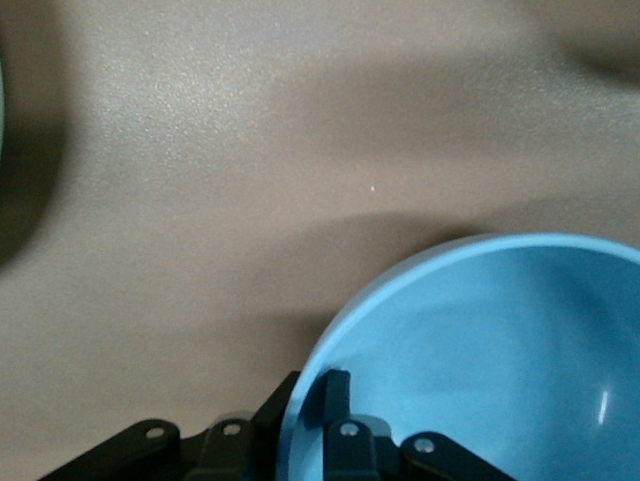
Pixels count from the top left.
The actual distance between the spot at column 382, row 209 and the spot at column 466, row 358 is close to 6.6 centimetres.
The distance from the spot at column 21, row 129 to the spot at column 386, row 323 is 14.8 centimetres.
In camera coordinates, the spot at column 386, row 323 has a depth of 16.2 centimetres.
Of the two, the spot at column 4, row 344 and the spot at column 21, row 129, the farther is the spot at column 4, row 344.
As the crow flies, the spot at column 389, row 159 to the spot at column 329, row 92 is 3.0 centimetres.
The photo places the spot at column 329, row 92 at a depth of 15.1 centimetres.
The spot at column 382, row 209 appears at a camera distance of 16.1 centimetres.
